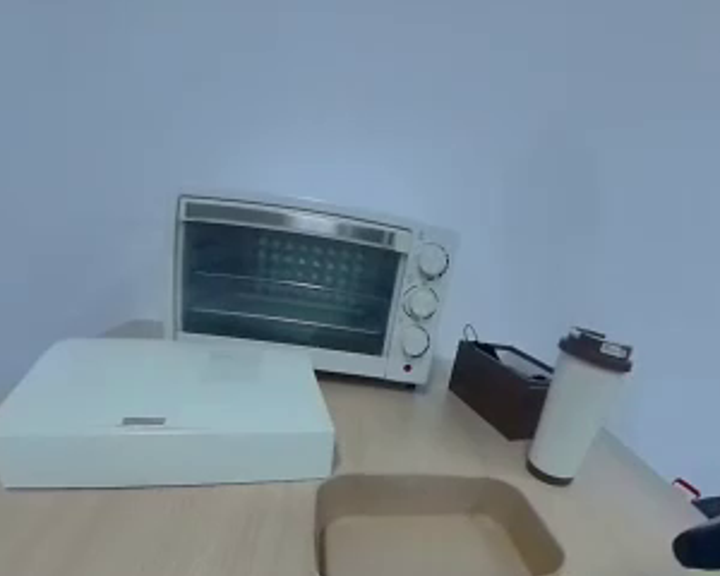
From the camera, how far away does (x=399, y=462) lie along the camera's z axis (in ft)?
1.228

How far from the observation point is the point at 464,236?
80.2 centimetres

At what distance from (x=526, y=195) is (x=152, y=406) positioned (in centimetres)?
79.7

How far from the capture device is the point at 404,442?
0.421m

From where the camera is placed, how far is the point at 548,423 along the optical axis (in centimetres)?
36.0

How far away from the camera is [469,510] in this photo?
257mm

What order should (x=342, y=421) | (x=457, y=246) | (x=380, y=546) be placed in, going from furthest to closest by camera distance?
(x=457, y=246) > (x=342, y=421) > (x=380, y=546)

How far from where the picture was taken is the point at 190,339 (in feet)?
1.873

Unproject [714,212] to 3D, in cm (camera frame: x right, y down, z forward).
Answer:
(96.6, -31.2, 77.5)

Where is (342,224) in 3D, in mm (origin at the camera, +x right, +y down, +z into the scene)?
(-25, -88, 535)

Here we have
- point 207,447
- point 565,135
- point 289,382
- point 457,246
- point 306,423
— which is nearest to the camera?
point 207,447

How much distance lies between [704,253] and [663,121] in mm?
393

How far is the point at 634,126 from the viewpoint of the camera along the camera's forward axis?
762 mm

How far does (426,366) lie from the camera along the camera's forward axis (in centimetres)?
57.3

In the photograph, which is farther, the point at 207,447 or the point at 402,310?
the point at 402,310

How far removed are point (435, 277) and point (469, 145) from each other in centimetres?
38.9

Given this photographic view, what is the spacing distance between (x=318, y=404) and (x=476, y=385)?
0.304 metres

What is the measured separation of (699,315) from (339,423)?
110.0 centimetres

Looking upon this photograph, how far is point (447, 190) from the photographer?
2.600 ft

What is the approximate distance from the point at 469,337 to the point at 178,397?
649 mm

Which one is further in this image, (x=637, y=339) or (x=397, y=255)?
(x=637, y=339)

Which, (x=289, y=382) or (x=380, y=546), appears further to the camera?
(x=289, y=382)

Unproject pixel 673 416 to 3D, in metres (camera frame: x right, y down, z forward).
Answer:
(1.010, 0.350, 0.840)
